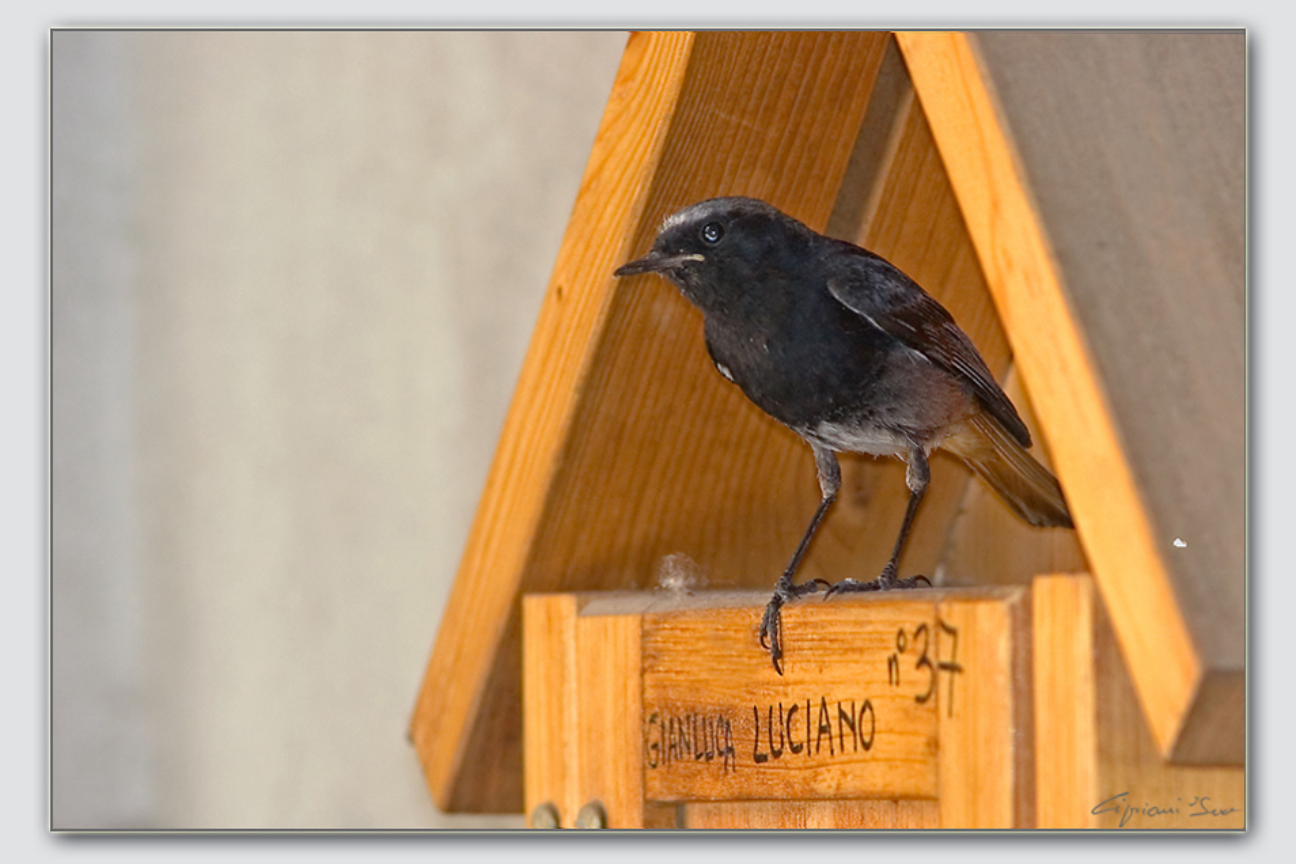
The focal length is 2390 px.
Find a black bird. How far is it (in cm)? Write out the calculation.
Position in the image: (844, 364)
Edge pixels: (685, 209), (1068, 523)
Span in the image = sqrt((1068 - 685)^2 + (523 - 209)^2) = 495 px
Actual span ≈ 12.7 cm
Depth = focal length * actual span / span in the image = 2390 * 12.7 / 495 = 61.3 cm
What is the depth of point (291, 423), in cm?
78.7
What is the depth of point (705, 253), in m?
0.612
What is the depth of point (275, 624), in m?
0.784
